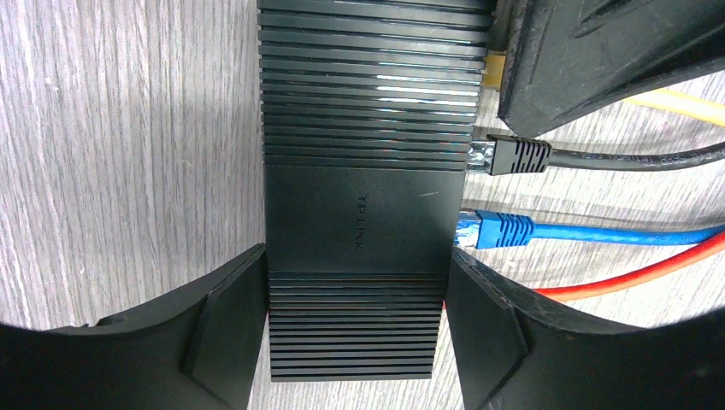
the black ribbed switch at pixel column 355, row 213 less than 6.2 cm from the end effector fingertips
Yep.
